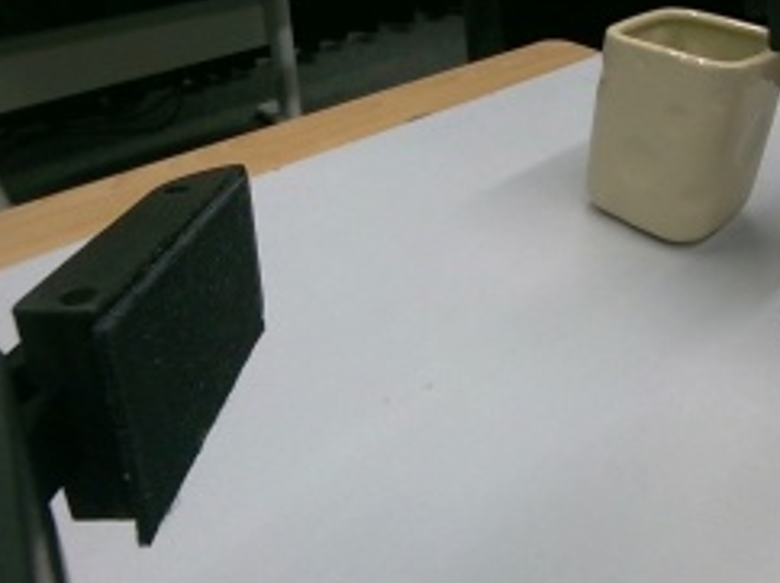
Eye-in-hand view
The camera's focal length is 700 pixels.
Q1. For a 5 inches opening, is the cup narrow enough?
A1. yes

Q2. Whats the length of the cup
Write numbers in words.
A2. five inches

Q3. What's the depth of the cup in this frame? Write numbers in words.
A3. thirteen inches

